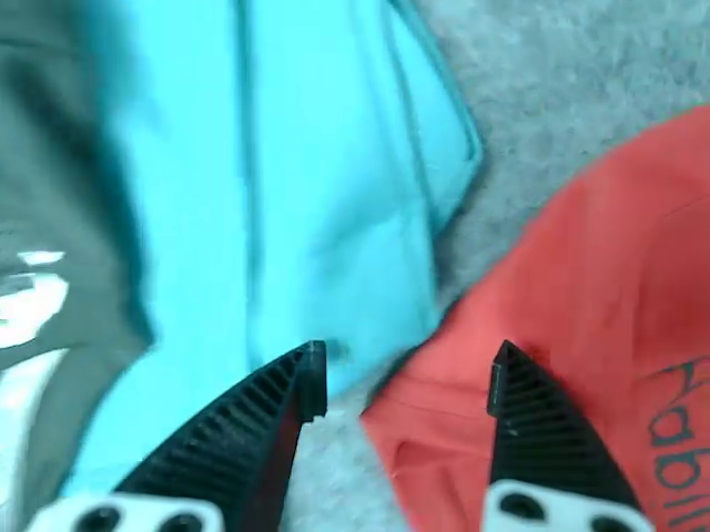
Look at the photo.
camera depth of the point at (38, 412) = 15.0 cm
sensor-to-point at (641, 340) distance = 13.8 cm
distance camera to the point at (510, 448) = 8.9 cm
